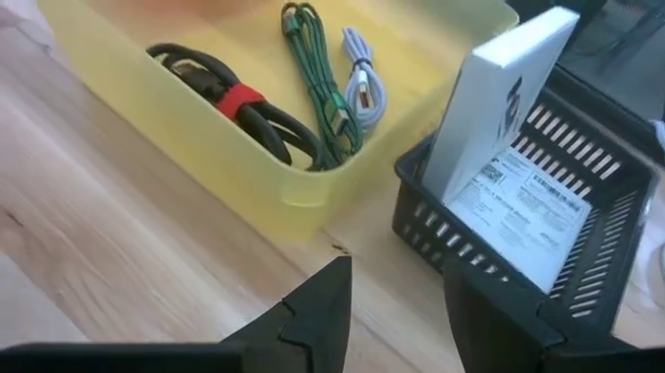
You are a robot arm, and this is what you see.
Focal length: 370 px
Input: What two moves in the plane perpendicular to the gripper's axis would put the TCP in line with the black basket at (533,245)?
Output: Right 8.7 cm, down 4.0 cm.
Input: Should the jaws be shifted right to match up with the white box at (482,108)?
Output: Yes.
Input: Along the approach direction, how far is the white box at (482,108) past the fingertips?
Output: Approximately 6.3 cm.
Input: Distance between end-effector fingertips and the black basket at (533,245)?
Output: Approximately 13.5 cm.
